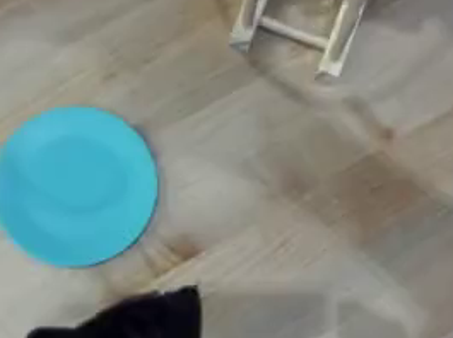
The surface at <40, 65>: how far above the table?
Measured up from the table, the surface at <40, 65> is at 0 mm.
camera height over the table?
The camera is 432 mm above the table.
